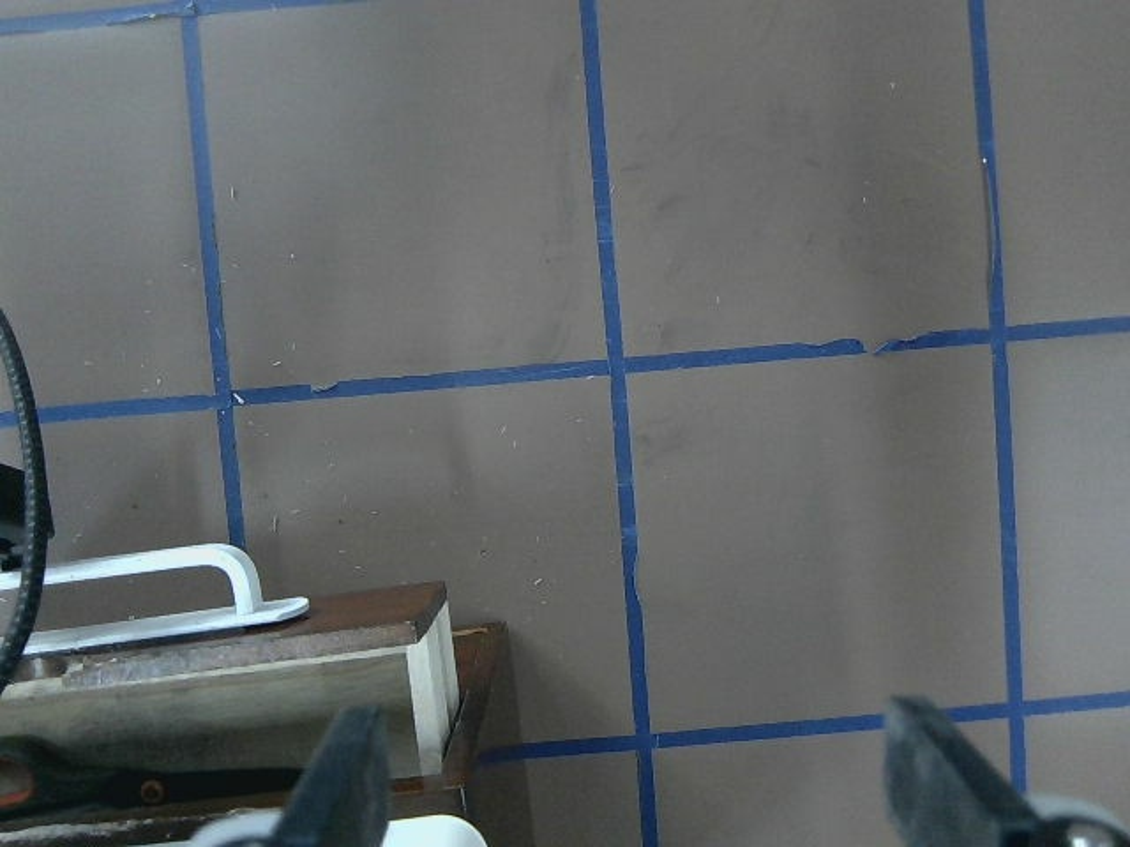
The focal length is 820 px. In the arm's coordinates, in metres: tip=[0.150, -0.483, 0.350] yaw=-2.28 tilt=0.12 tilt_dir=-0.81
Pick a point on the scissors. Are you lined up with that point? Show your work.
Scissors: at (105, 787)
Spot straight below the gripper: (587, 525)
Gap right in the picture ≈ -0.210 m
Gap up in the picture ≈ -0.090 m
Picture right, in the arm's axes = (cos(yaw), sin(yaw)) = (cos(-2.28), sin(-2.28)) = (-0.651, -0.759)
Picture up, in the arm's axes = (-sin(yaw), cos(yaw)) = (0.759, -0.651)
Move = gap right · picture right + gap up · picture up = -0.210 · (-0.651, -0.759) + (-0.090) · (0.759, -0.651) = (0.068, 0.218) m
New position = tip + move = (0.150, -0.483) + (0.068, 0.218) = (0.218, -0.265) m
Length of the move = √(0.068² + 0.218²) = 0.228 m
Lined up (within 0.02 m)? 0.228 ≥ 0.02, so no
